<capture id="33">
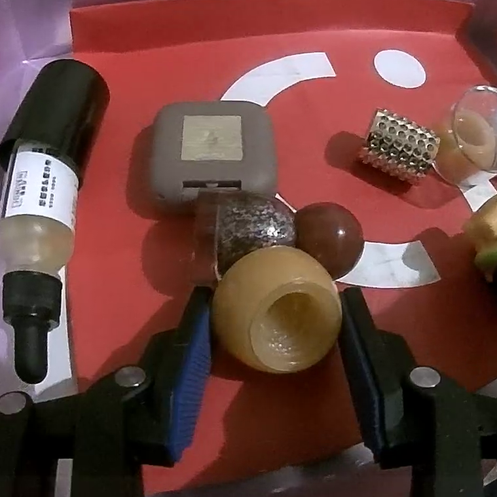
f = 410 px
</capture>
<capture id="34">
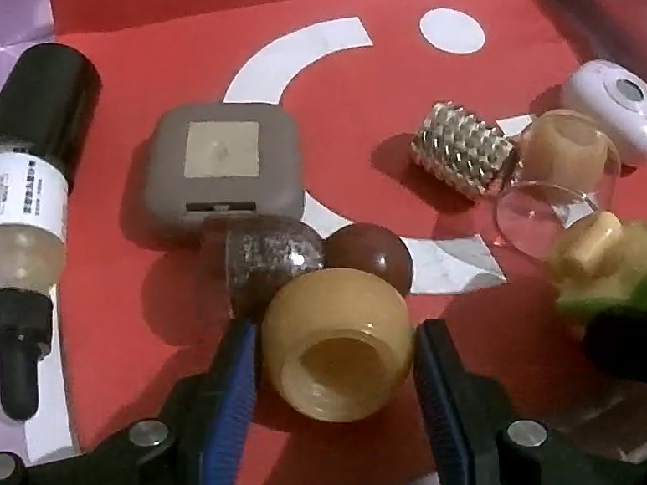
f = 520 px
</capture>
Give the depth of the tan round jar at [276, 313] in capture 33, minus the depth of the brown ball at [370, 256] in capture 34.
-25 mm
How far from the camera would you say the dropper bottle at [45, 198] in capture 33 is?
116 mm
